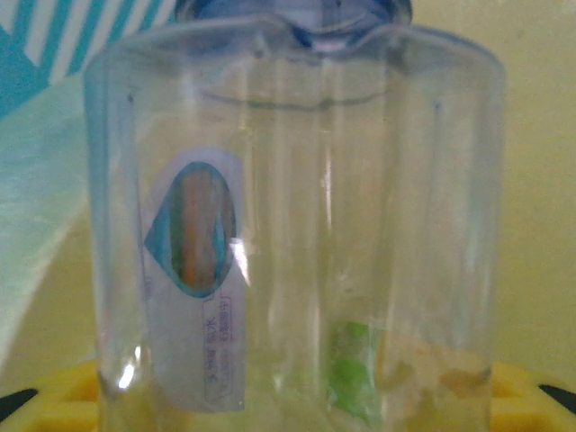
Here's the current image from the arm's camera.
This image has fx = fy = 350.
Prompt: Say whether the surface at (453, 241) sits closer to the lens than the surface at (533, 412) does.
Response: Nope

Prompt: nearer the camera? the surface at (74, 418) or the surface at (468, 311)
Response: The surface at (74, 418)

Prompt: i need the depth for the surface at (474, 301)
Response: 17.7 cm

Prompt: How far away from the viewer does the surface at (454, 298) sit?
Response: 17.9 cm

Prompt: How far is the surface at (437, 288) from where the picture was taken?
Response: 17.9 cm

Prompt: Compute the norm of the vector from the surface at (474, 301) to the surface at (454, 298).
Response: 0.9 cm

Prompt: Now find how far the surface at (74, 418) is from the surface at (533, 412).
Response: 7.5 cm

